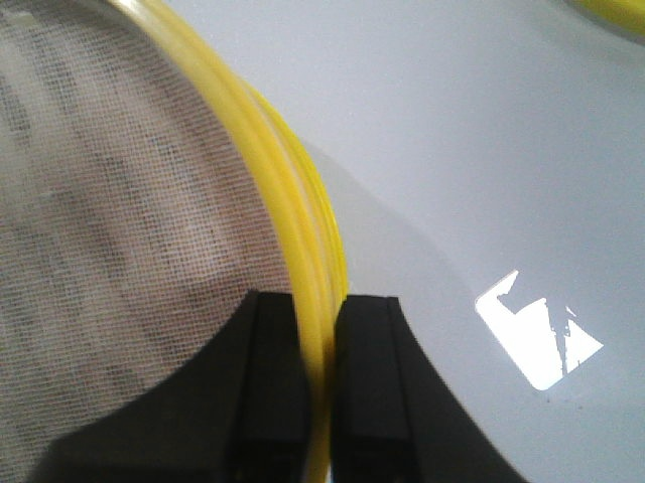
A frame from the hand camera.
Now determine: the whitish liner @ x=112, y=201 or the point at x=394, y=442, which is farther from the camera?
The whitish liner @ x=112, y=201.
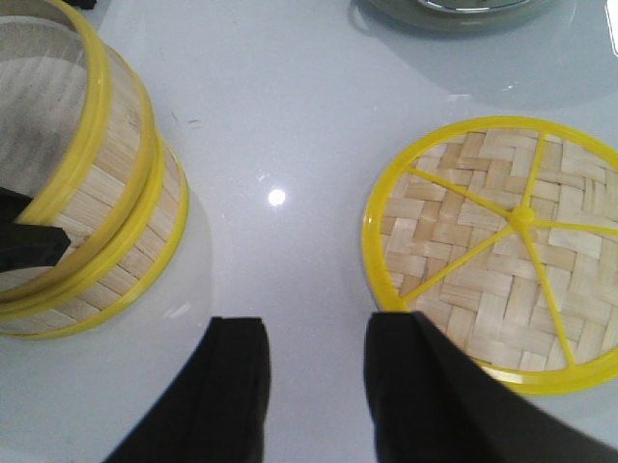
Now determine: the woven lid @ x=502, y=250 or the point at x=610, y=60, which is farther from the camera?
The point at x=610, y=60.
